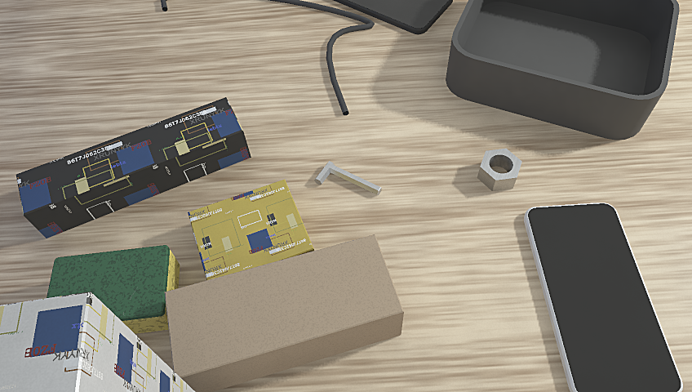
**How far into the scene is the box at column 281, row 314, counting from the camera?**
37.4 cm

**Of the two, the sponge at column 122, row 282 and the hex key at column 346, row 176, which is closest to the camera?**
the sponge

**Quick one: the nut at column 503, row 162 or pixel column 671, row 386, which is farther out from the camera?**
the nut at column 503, row 162

